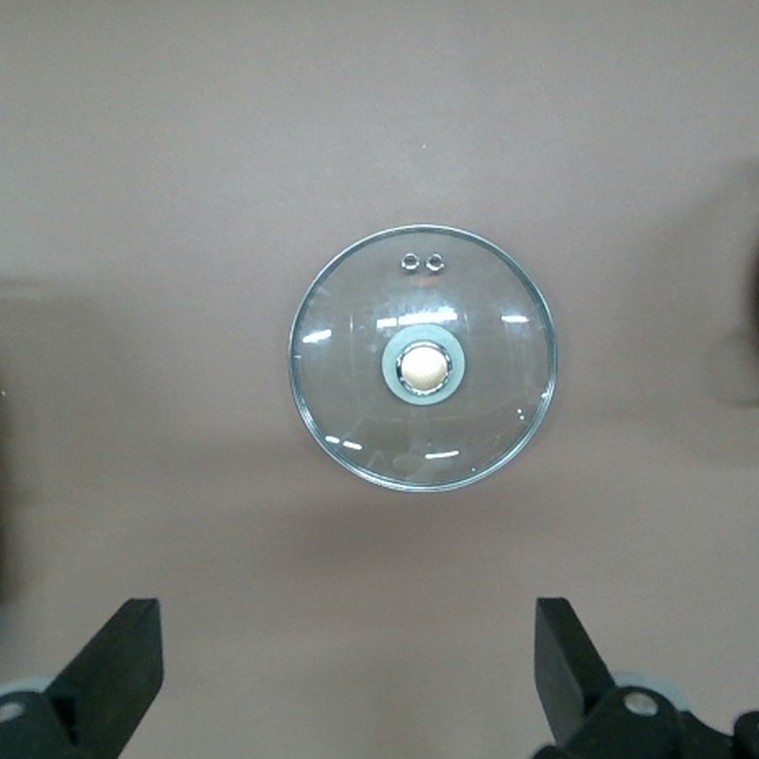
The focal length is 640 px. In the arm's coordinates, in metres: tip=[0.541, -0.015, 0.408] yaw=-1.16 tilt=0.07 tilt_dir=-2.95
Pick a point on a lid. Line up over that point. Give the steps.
Lid: at (423, 341)
Spot straight below the gripper: (385, 371)
Error right in the picture ≈ 0.034 m
Error up in the picture ≈ 0.025 m
Picture right, in the arm's axes = (cos(yaw), sin(yaw)) = (cos(-1.16), sin(-1.16)) = (0.399, -0.917)
Picture up, in the arm's axes = (-sin(yaw), cos(yaw)) = (0.917, 0.399)
Move = error right × picture right + error up × picture up = 0.034 × (0.399, -0.917) + 0.025 × (0.917, 0.399) = (0.036, -0.021) m
Goal = tip + move = (0.541, -0.015) + (0.036, -0.021) = (0.577, -0.036) m
Distance to move = √(0.036² + (-0.021)²) = 0.042 m
Already lined up (within 0.02 m)? 0.042 ≥ 0.02, so no
